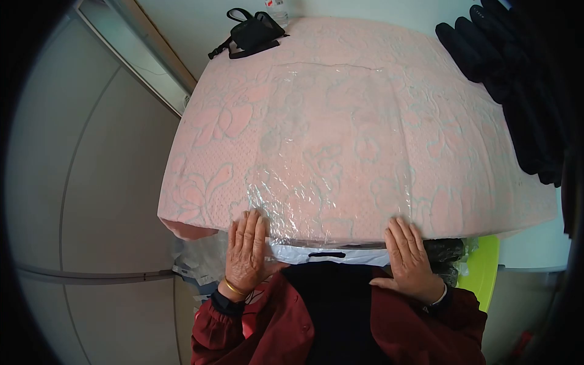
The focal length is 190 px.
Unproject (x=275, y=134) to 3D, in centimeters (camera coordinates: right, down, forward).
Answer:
(-3.5, -9.9, 37.7)

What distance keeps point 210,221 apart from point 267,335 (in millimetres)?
242

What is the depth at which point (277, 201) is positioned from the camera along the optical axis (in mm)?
336

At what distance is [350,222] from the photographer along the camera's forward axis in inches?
12.14

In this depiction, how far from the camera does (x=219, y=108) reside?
42.6 centimetres

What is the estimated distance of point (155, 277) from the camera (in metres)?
0.828

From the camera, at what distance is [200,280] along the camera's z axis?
877mm

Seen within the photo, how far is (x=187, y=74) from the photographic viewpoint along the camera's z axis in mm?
793

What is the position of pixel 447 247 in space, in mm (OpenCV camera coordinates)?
(668, 265, 555)

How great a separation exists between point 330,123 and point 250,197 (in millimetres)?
219

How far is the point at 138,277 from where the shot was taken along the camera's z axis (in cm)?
70.1

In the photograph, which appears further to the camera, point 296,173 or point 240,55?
point 240,55

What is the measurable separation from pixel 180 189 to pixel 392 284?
48.6cm

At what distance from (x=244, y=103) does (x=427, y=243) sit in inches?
32.77

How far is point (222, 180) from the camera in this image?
36.7 cm

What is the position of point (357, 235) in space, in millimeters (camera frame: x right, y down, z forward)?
(114, 91, 301)

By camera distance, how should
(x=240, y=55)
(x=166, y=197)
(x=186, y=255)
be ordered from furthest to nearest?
(x=186, y=255), (x=240, y=55), (x=166, y=197)

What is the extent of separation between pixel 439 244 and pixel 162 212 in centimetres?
97.4

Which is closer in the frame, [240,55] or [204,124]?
[204,124]

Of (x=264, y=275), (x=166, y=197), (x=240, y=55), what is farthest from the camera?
(x=240, y=55)

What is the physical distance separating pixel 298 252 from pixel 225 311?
18.7 cm

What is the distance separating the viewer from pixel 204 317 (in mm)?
271

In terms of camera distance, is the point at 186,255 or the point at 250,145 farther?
the point at 186,255
